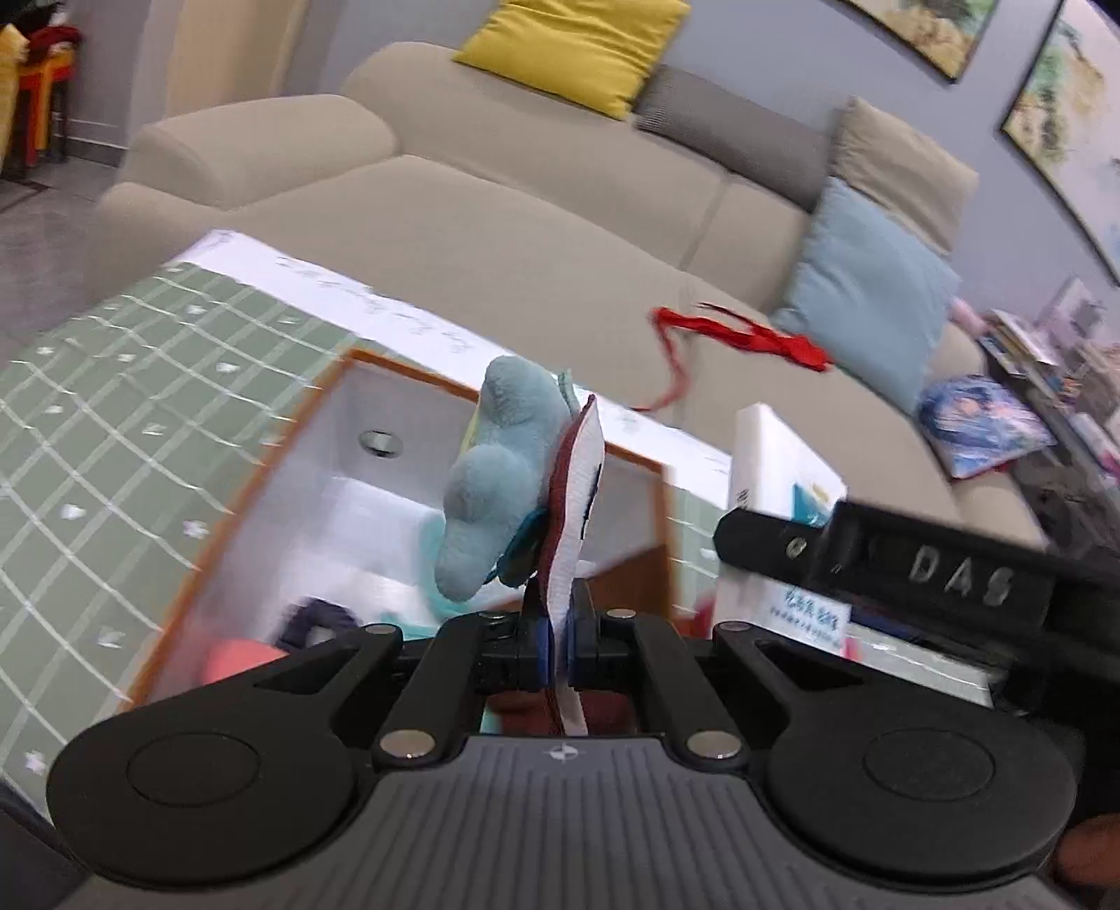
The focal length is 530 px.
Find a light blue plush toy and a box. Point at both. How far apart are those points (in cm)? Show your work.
Light blue plush toy: pixel (499, 478), depth ~ 10.7 cm
Box: pixel (328, 519), depth ~ 32.4 cm
Gap in the image plane ~ 14.6 cm
Depth gap = 32.4 - 10.7 = 21.7 cm
Distance = sqrt(gap in the image plane**2 + depth gap**2) = sqrt(14.6**2 + 21.7**2) = 26.2 cm
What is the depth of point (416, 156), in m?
1.023
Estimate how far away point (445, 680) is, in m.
0.074
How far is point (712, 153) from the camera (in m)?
1.003
